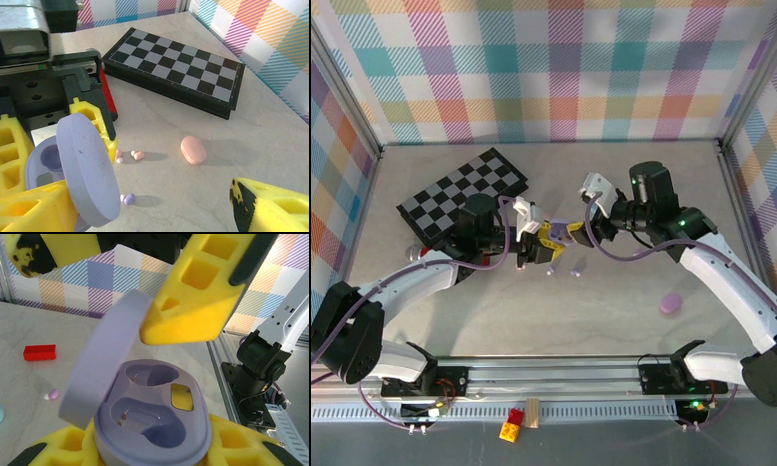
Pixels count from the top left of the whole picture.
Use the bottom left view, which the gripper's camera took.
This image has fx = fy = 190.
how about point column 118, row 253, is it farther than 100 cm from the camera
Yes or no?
No

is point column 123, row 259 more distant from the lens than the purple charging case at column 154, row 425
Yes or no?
Yes

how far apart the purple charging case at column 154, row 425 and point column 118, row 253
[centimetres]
63.7 cm

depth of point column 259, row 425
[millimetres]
378 mm

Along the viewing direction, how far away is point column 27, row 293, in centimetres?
68.8 cm

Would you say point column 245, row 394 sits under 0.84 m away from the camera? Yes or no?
Yes

